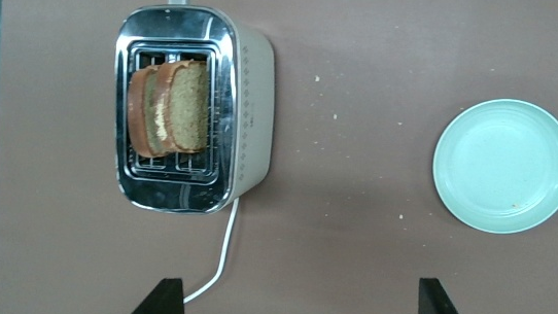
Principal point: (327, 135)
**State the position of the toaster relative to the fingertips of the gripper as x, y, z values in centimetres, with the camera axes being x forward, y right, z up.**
[31.3, -16.8, 0.5]

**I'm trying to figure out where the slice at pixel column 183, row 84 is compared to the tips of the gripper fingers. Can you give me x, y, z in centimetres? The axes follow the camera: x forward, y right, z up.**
[28.6, -15.2, 11.9]

